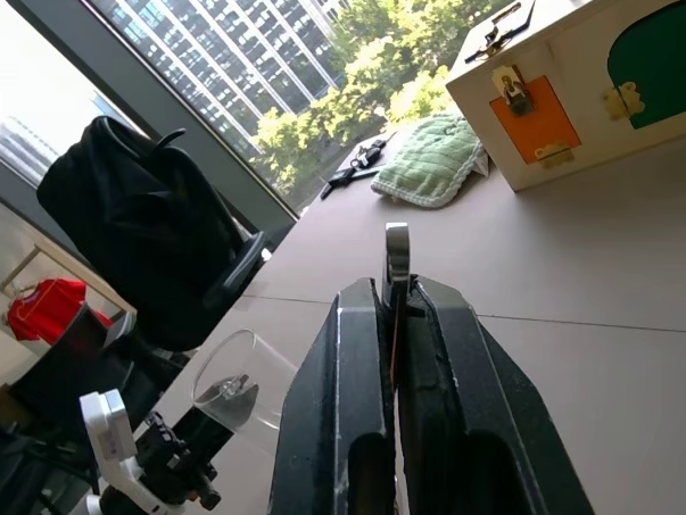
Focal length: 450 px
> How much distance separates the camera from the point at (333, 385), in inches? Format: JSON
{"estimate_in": 2.5}
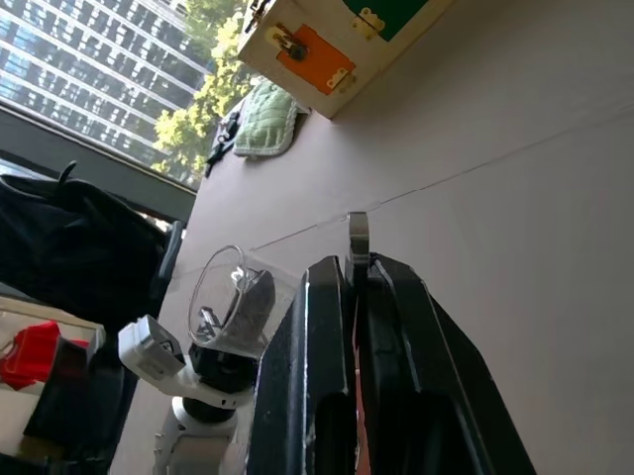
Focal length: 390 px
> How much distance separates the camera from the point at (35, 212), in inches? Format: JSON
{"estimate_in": 32.2}
